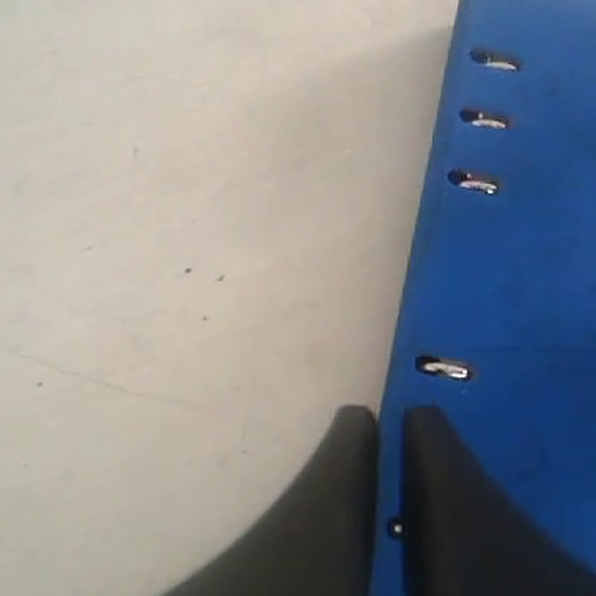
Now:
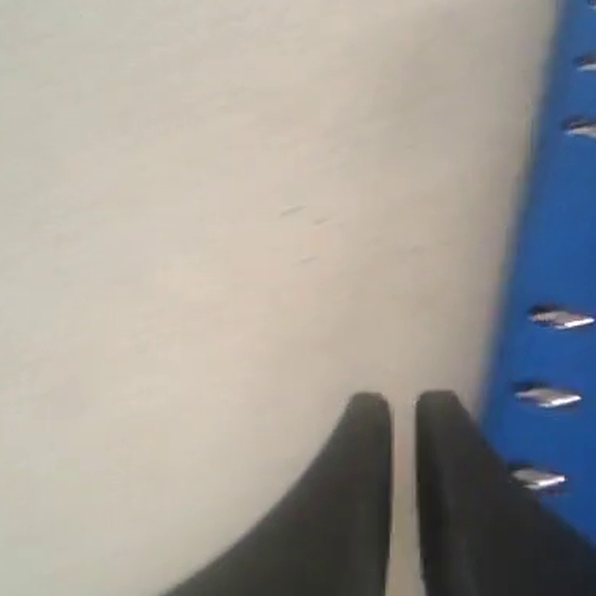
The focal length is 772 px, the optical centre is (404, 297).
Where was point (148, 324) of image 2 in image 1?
[41, 387]
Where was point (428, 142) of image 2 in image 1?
[323, 198]
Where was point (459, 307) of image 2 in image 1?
[354, 358]
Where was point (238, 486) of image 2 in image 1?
[130, 547]
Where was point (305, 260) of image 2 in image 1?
[201, 317]
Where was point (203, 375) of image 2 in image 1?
[96, 435]
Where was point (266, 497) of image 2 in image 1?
[159, 557]
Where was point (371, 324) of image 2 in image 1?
[267, 378]
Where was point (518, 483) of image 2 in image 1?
on the gripper
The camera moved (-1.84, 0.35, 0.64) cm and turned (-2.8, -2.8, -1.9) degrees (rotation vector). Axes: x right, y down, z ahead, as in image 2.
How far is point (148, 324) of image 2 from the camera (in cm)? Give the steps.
Same point in image 1: (41, 387)
Lens distortion: small
With the camera's turn undone = (41, 387) rotated by (2.8, 2.8, 1.9) degrees = (85, 336)
Parallax in x = 85 - 148 = -63 px
Pixels from centre = 85 - 404 = -319 px
Depth = (focal length · move right - pixels from centre · move ahead) / parallax = (772 · (-1.84) - (-319) · 0.64) / (-63) = (-1420.48 - (-204.16)) / (-63) = -1216.32 / (-63) = 19.3 cm
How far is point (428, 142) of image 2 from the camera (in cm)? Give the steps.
Same point in image 1: (323, 198)
Lens distortion: small
With the camera's turn undone = (323, 198) rotated by (2.8, 2.8, 1.9) degrees = (364, 158)
Parallax in x = 364 - 428 = -64 px
Pixels from centre = 364 - 404 = -40 px
Depth = (focal length · move right - pixels from centre · move ahead) / parallax = (772 · (-1.84) - (-40) · 0.64) / (-64) = (-1420.48 - (-25.6)) / (-64) = -1394.88 / (-64) = 21.8 cm
